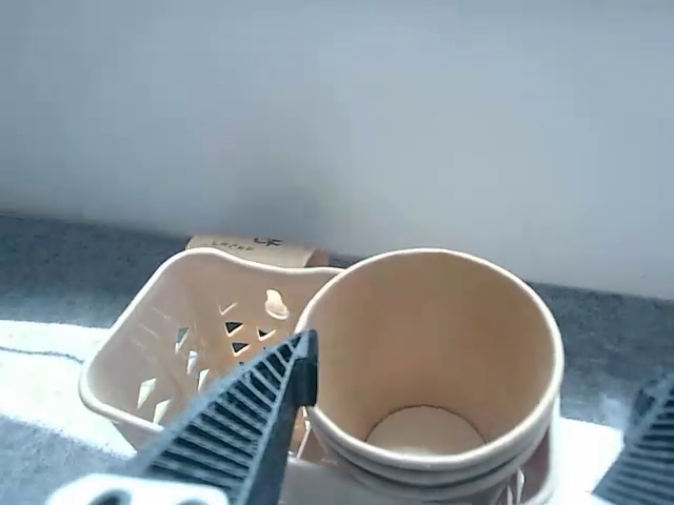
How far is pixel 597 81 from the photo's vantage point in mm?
276

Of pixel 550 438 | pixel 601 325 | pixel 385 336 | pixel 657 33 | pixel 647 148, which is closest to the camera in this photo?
pixel 550 438

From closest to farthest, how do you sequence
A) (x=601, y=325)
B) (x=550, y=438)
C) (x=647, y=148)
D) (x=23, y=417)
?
1. (x=550, y=438)
2. (x=647, y=148)
3. (x=23, y=417)
4. (x=601, y=325)

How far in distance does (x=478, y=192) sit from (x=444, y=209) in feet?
0.097

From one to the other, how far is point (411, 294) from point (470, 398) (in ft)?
0.165

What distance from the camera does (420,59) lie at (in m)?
0.291

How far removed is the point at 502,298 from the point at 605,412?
0.206m

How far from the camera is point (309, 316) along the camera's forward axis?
5.87 inches

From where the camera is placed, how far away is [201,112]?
0.356 m

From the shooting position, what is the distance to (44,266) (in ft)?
1.408

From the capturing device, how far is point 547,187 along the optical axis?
330 millimetres

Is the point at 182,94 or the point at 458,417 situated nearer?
the point at 458,417

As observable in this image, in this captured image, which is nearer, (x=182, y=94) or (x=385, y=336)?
(x=385, y=336)

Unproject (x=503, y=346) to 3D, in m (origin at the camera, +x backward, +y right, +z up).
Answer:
(-0.163, 0.053, -0.032)

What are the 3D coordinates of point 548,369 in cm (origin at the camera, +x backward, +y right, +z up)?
(-13.7, 5.7, -3.4)

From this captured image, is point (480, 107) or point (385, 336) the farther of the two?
point (480, 107)

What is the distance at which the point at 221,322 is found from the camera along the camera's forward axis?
0.227 meters

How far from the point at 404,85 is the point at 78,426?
0.309m

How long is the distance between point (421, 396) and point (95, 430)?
0.762 ft

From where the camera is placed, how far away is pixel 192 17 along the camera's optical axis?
0.307m

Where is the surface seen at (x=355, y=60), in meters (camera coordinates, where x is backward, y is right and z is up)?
(-0.301, 0.004, 0.122)

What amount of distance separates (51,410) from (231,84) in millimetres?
256

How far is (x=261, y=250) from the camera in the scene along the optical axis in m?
0.417
